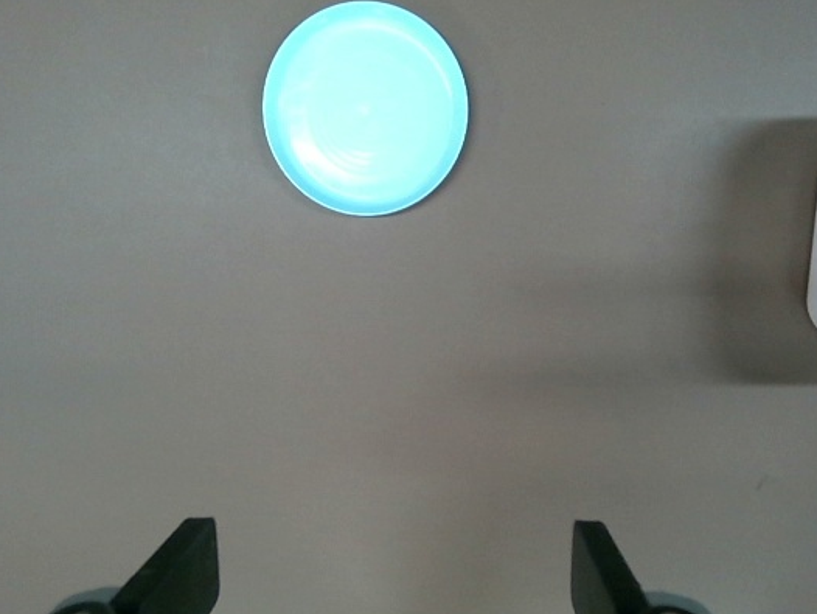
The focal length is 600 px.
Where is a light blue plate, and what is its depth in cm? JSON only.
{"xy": [367, 95], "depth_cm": 54.9}
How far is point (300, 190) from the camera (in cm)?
55.3
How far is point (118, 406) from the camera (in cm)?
61.2
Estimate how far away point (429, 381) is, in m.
0.61
